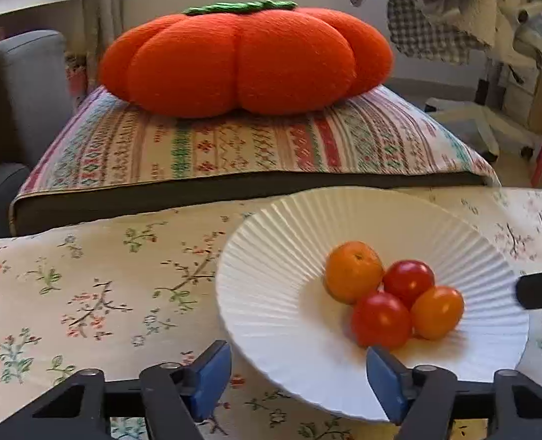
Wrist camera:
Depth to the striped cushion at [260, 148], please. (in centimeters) Maybe 36.3 cm.
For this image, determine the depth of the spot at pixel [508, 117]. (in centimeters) Roughly 178.4 cm.
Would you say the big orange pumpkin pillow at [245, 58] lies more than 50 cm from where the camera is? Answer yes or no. No.
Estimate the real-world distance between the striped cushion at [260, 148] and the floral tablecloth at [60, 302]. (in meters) Around 0.230 m, point to point.
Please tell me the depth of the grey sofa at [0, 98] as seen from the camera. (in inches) It's about 14.9 in away.
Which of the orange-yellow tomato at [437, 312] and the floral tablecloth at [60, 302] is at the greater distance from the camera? That's the floral tablecloth.
